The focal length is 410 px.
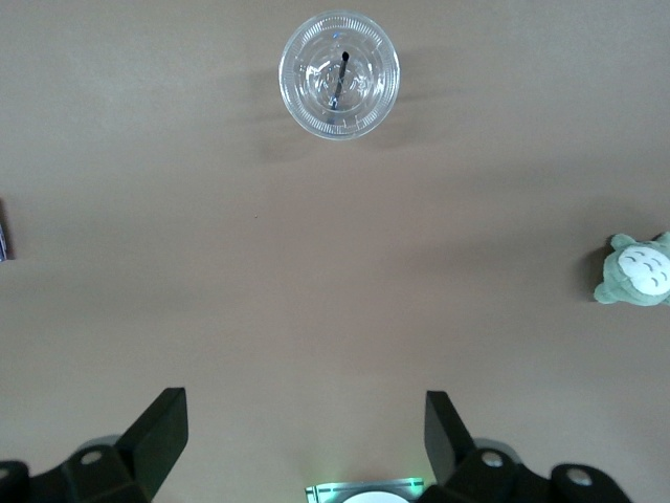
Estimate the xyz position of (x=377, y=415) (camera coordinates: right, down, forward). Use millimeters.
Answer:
(61, 248, 618)

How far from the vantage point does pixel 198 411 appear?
619 mm

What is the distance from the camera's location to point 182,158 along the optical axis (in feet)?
1.61

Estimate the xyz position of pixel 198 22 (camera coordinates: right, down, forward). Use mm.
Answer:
(-153, -253, 441)

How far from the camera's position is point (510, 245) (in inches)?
20.62

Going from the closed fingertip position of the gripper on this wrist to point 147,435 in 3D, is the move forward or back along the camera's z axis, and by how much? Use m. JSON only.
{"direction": "back", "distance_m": 0.046}

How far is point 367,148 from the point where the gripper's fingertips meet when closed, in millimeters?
374

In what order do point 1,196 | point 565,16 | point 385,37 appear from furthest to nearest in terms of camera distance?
1. point 1,196
2. point 565,16
3. point 385,37

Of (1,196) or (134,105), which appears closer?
(134,105)

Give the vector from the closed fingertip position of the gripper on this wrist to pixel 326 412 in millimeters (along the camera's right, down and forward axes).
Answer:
(-7, 183, 454)

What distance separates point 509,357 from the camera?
581 millimetres

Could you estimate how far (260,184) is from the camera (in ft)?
1.64

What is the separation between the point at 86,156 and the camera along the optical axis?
492mm

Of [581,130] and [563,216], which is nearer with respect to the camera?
[581,130]

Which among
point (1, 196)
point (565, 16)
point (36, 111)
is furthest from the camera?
point (1, 196)

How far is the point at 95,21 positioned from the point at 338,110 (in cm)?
31.4

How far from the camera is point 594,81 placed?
18.00 inches

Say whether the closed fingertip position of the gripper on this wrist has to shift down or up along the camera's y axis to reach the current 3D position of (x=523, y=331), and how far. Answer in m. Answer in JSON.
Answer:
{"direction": "down", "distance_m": 0.050}

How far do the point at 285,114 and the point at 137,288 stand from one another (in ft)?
1.01

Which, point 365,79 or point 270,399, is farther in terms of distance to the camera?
point 270,399

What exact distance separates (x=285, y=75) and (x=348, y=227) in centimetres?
22.4

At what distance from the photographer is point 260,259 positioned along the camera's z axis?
21.04 inches

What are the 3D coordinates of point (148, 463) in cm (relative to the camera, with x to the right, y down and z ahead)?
(-5.6, 6.2, 11.9)

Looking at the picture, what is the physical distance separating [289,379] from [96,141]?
0.41m

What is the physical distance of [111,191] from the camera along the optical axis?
1.659 ft

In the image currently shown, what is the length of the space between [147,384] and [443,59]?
23.55 inches

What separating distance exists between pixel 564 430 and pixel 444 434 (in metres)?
0.64
